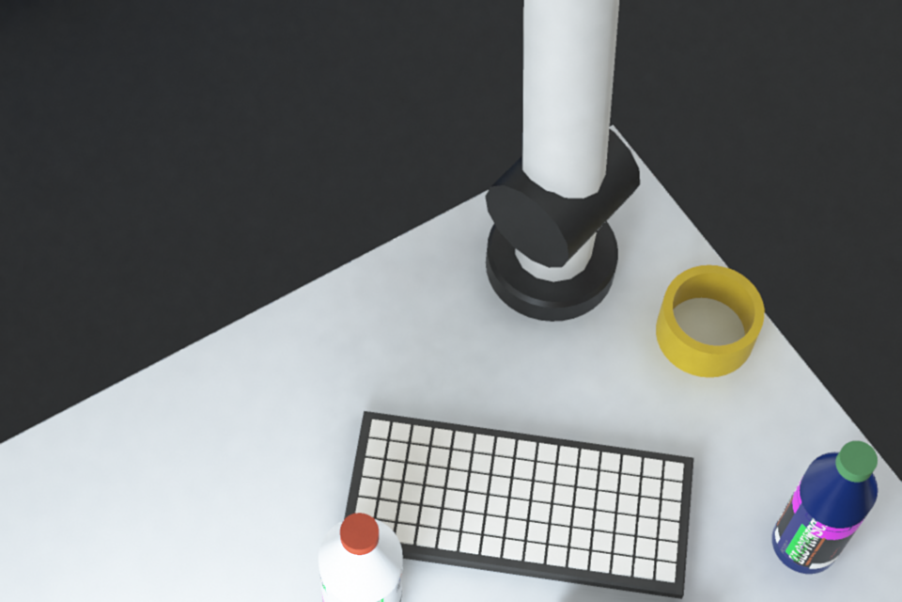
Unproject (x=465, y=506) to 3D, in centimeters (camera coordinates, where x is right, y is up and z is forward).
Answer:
(1.3, -18.1, 143.9)

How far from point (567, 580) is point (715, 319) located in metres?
0.303

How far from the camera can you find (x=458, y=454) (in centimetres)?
145.9

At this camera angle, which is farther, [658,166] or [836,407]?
[658,166]

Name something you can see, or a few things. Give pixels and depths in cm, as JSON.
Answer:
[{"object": "bottle", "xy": [827, 508], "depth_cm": 131.8}]

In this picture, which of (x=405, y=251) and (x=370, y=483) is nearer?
(x=370, y=483)

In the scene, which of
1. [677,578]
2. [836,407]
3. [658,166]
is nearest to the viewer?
[677,578]

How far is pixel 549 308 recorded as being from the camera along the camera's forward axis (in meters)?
1.519

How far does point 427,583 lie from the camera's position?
141.8cm

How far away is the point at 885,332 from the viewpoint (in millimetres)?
2304

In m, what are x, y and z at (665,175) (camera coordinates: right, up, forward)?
(0.318, 0.186, 2.418)

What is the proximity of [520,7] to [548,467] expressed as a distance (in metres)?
1.261

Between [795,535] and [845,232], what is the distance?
42.40 inches

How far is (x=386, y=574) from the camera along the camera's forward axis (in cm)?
127.7

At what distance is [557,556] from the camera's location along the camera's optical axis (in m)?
1.416

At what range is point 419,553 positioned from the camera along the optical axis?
141.7 cm

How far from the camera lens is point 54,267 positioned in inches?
90.93

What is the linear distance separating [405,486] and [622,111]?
1.162 meters
